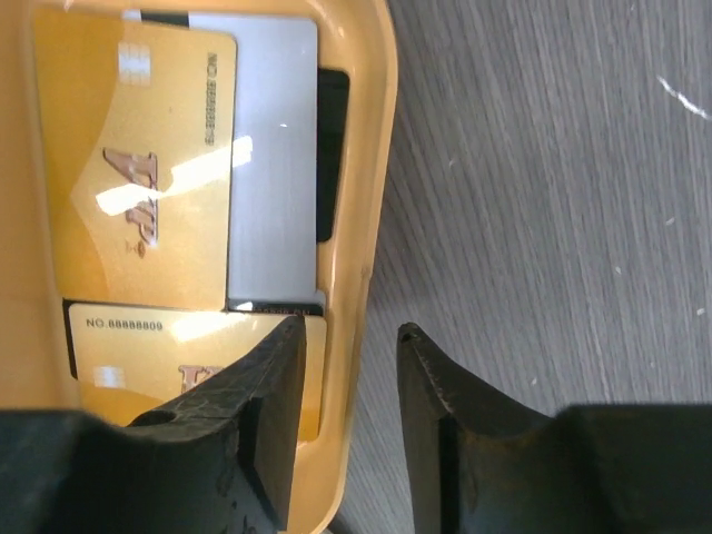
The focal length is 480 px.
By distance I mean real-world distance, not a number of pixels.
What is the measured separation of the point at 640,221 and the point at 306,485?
0.153 m

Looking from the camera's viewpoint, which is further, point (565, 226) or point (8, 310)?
point (565, 226)

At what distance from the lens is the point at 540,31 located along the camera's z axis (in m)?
0.147

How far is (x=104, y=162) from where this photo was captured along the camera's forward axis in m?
0.141

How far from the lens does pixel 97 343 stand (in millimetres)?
162

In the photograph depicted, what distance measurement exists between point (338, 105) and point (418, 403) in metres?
0.090

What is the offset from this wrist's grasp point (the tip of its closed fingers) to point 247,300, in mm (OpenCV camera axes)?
(-34, -9, 12)

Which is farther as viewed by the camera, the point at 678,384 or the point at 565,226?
the point at 678,384

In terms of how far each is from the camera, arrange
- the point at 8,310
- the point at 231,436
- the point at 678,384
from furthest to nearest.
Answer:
the point at 678,384 > the point at 8,310 > the point at 231,436

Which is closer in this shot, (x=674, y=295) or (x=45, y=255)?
(x=45, y=255)

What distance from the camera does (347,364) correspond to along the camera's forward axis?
0.161 metres

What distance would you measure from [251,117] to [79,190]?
0.056 meters

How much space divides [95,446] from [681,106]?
0.618 ft

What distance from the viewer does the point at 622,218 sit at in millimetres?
170

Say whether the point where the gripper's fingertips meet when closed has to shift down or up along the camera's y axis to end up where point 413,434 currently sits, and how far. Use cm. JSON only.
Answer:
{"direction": "down", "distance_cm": 1.8}

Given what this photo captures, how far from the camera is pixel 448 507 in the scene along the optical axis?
69mm

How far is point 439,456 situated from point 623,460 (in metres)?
0.045

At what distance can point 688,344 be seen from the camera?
0.627ft

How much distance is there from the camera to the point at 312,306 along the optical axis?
0.538 feet

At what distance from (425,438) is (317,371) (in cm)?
8.7

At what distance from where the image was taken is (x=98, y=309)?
15.8cm

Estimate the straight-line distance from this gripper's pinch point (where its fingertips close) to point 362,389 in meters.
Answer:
0.047

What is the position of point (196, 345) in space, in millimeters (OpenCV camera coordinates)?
(-55, 27, 165)

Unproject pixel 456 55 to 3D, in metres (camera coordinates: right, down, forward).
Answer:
(0.031, -0.065, 0.147)

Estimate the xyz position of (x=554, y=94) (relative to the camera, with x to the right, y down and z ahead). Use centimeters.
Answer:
(6.4, -5.5, 15.4)

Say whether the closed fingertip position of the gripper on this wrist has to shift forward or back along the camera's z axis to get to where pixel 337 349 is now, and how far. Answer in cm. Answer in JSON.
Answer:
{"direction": "forward", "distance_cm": 1.9}

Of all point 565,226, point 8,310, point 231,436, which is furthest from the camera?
point 565,226
